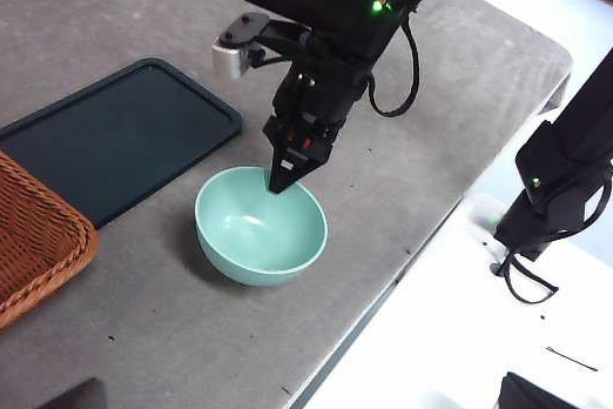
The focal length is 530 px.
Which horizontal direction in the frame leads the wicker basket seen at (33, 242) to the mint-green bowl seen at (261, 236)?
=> right
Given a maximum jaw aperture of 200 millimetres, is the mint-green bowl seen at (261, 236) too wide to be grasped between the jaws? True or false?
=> false
